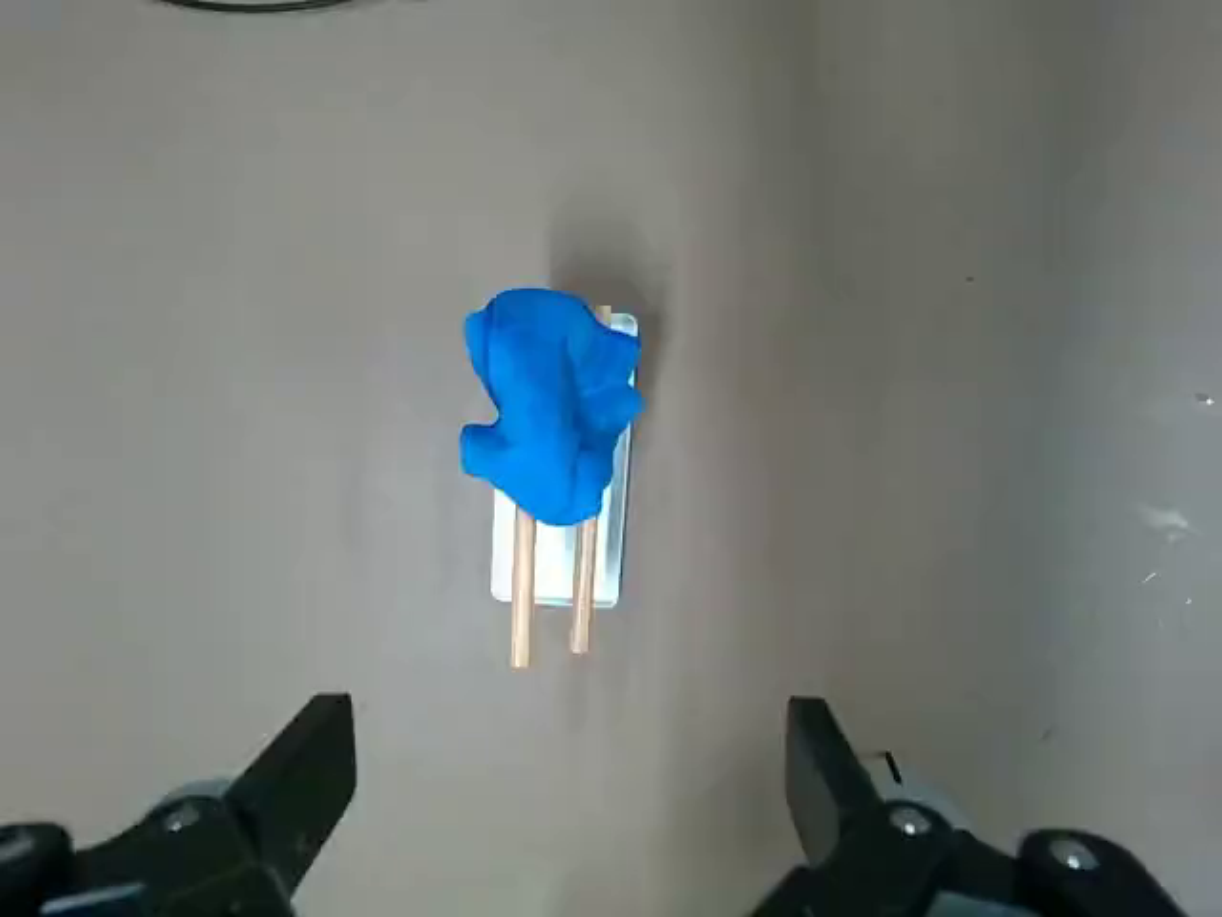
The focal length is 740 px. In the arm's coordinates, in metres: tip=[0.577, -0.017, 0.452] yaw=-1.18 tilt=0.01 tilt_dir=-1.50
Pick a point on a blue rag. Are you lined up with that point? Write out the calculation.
Blue rag: pixel (554, 371)
Going straight down, the gripper lands at: (603, 489)
Offset right in the picture ~ -0.027 m
Offset up in the picture ~ 0.071 m
Picture right, in the arm's axes = (cos(yaw), sin(yaw)) = (cos(-1.18), sin(-1.18)) = (0.381, -0.925)
Picture up, in the arm's axes = (-sin(yaw), cos(yaw)) = (0.925, 0.381)
Move = offset right * picture right + offset up * picture up = -0.027 * (0.381, -0.925) + 0.071 * (0.925, 0.381) = (0.055, 0.052) m
New position = tip + move = (0.577, -0.017) + (0.055, 0.052) = (0.632, 0.035) m
Distance to move = sqrt(0.055**2 + 0.052**2) = 0.076 m
Lined up (within 0.02 m)? 0.076 >= 0.02, so no
